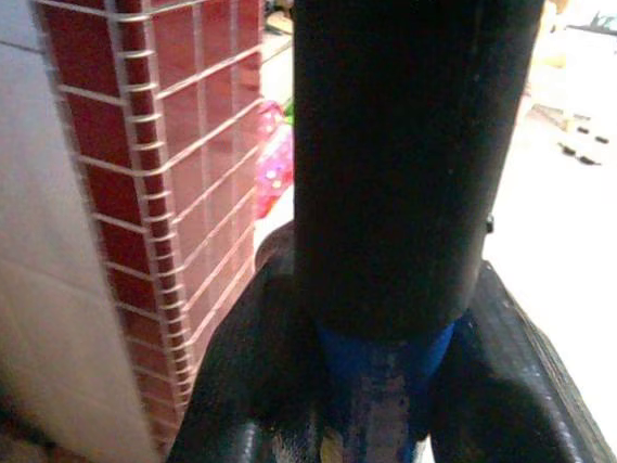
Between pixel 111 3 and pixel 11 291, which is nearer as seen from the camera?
pixel 111 3

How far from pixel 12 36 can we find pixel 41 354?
424 millimetres

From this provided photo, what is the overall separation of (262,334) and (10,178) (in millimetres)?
386

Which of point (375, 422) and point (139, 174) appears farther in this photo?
point (139, 174)

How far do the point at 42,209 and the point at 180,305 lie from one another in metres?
0.137

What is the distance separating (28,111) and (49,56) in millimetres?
64

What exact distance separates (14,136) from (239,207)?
0.186 meters

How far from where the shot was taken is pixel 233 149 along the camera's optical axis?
1.244ft

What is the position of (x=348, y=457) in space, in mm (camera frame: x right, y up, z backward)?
(7, -38, -75)

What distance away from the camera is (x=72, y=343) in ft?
1.645

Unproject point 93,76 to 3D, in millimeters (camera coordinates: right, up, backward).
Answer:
(-123, 89, -253)

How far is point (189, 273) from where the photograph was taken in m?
0.370

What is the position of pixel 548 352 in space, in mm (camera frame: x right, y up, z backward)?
(33, -17, -60)

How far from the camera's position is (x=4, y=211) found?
398 mm

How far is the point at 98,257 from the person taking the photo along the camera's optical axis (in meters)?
0.374

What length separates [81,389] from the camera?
0.577 meters

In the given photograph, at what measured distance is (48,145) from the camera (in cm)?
31.7

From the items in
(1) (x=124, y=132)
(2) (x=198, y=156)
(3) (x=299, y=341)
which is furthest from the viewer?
(2) (x=198, y=156)

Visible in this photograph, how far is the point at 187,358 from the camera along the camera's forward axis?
1.392 ft

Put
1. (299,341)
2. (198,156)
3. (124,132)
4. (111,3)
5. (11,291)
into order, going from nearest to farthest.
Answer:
(299,341) < (111,3) < (124,132) < (198,156) < (11,291)

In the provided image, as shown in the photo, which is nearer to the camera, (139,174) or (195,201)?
(139,174)

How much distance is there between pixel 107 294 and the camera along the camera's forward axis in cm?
40.4

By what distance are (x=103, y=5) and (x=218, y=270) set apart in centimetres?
25.7
